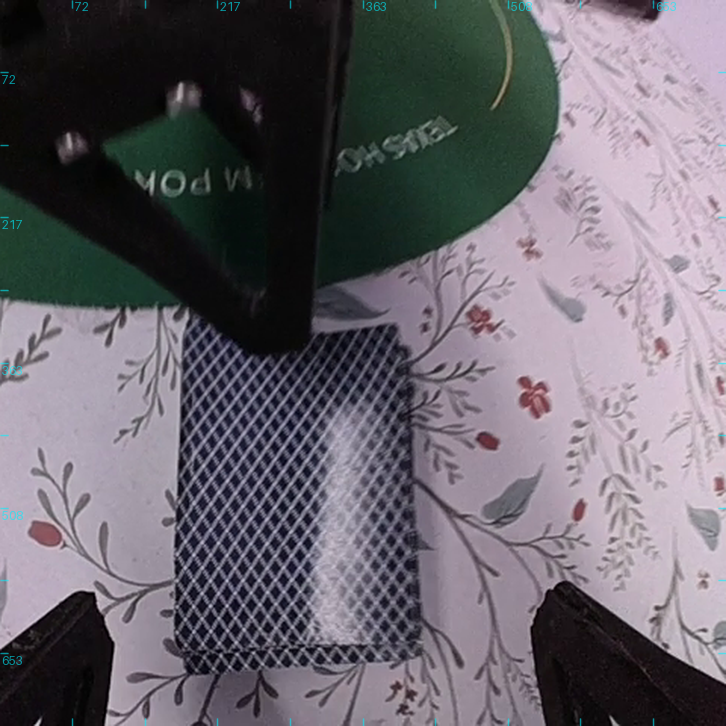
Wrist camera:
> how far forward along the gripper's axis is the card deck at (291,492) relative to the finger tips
about 3.4 centimeters
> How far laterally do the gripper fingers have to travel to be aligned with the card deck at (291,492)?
0.7 centimeters left
